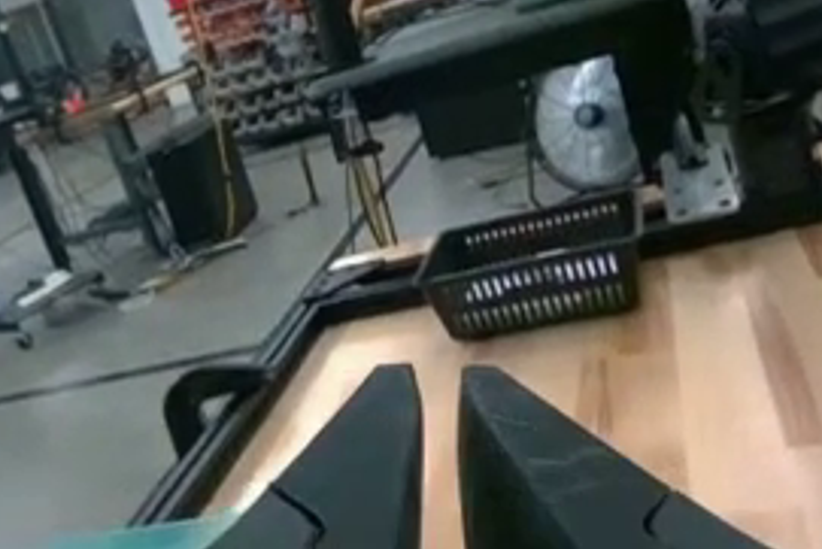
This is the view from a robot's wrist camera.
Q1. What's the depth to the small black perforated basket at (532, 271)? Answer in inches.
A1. about 25.1 inches

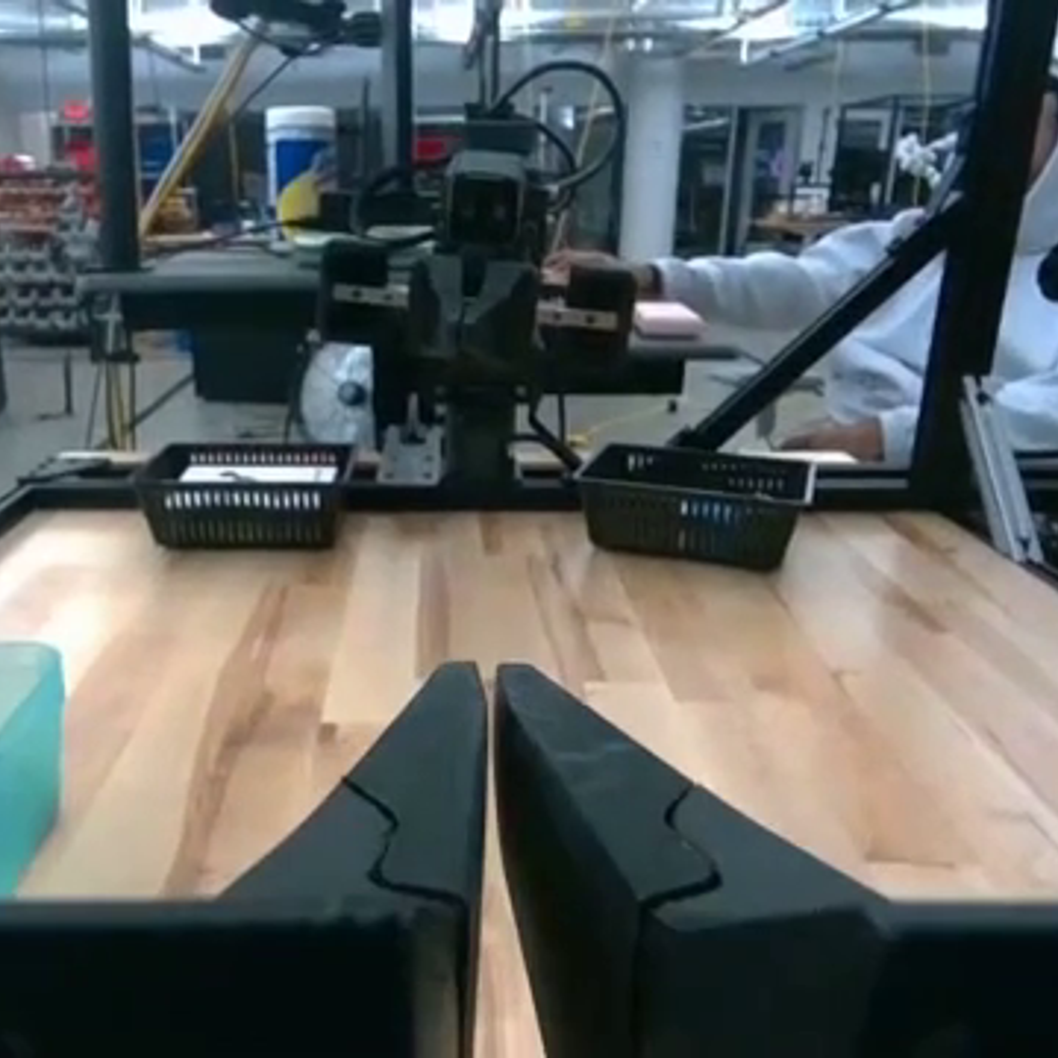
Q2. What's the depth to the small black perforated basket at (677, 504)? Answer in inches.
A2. about 19.2 inches

